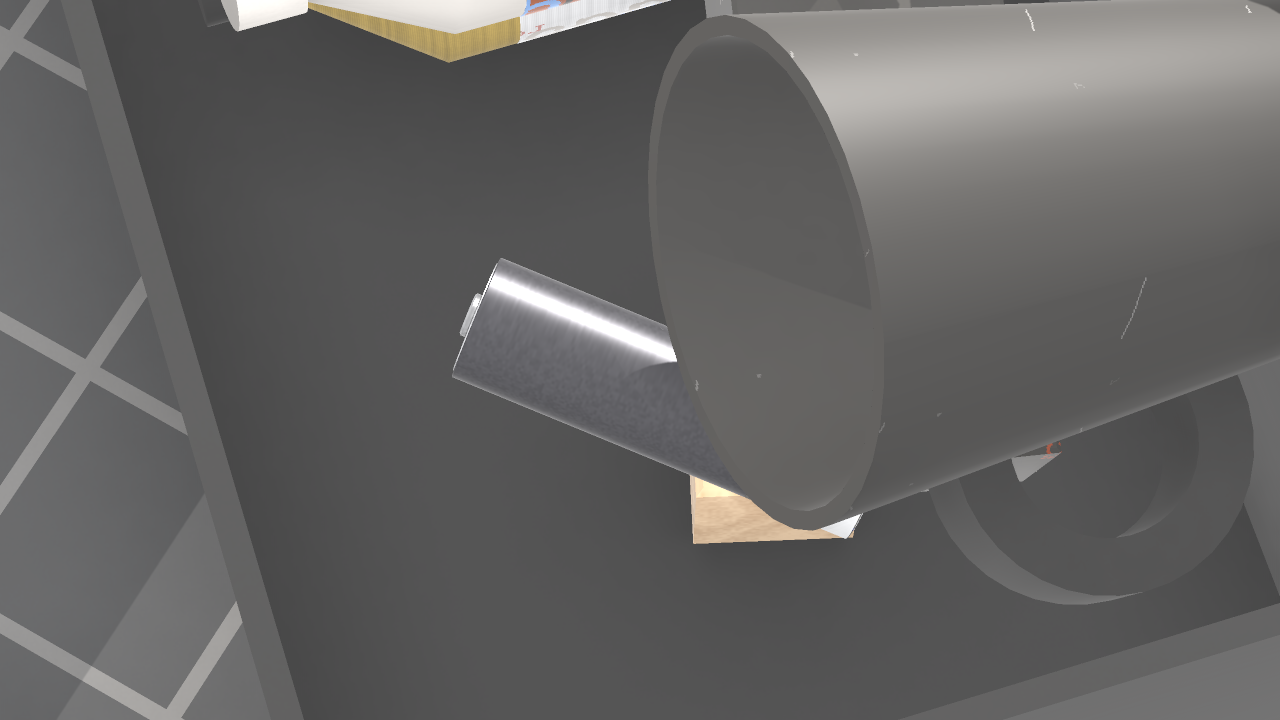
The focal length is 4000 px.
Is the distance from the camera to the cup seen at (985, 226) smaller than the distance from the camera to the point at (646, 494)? yes
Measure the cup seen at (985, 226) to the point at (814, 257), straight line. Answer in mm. 70 mm
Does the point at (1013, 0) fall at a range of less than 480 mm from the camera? no
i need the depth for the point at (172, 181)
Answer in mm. 818 mm
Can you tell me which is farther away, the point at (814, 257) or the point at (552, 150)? the point at (552, 150)
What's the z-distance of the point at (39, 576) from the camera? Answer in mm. 791 mm
